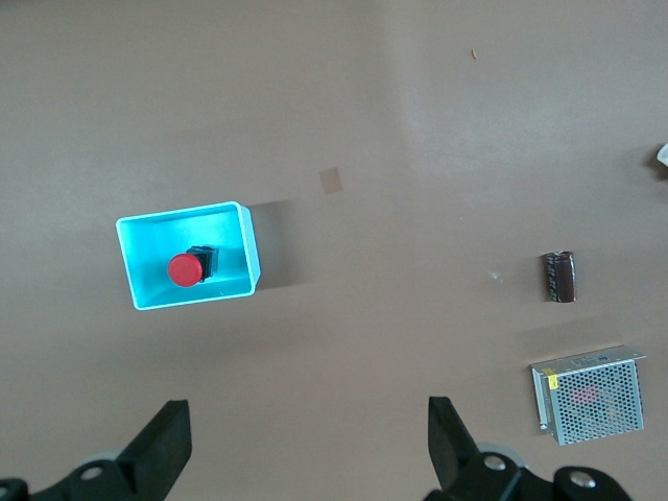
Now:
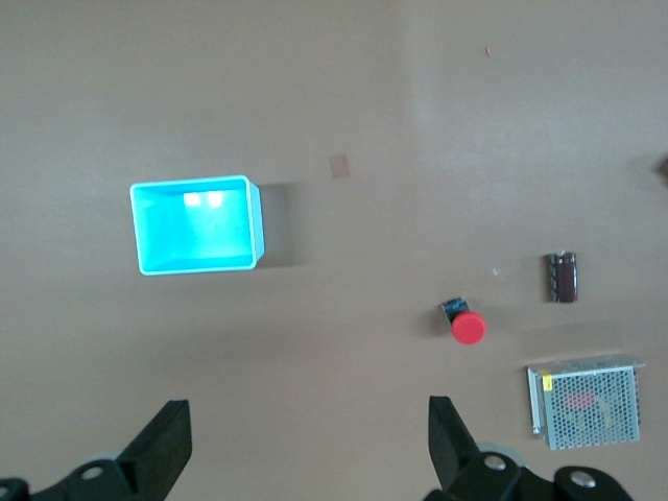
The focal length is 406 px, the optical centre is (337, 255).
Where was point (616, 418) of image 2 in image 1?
[620, 409]
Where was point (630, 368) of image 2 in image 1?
[632, 361]
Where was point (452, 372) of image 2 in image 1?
[458, 377]
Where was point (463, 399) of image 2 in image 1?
[469, 399]
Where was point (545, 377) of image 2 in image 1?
[550, 376]
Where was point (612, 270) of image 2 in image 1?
[608, 265]
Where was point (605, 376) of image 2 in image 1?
[608, 370]
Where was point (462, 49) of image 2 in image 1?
[448, 53]
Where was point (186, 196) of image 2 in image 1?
[175, 223]
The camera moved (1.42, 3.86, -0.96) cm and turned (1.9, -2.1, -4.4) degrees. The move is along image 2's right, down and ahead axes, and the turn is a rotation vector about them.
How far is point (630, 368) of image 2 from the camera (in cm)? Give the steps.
Match in image 1: (632, 361)
Lens distortion: small
With the camera's turn undone = (632, 361) rotated by (-1.9, 2.1, 4.4) degrees = (649, 403)
Disparity in y = 403 − 368 = 35 px
Pixels from centre = 403 − 255 = 148 px
Depth = (focal length × move down − pixels from centre × move ahead) / disparity = (406 × 3.86 − 148 × (-0.96)) / 35 = (1567.16 − (-142.08)) / 35 = 1709.24 / 35 = 48.8 cm
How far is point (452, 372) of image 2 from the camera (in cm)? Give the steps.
Match in image 1: (458, 377)
Lens distortion: small
With the camera's turn undone = (458, 377) rotated by (-1.9, 2.1, 4.4) degrees = (465, 403)
Disparity in y = 403 − 372 = 31 px
Pixels from centre = 403 − 255 = 148 px
Depth = (focal length × move down − pixels from centre × move ahead) / disparity = (406 × 3.86 − 148 × (-0.96)) / 31 = (1567.16 − (-142.08)) / 31 = 1709.24 / 31 = 55.1 cm
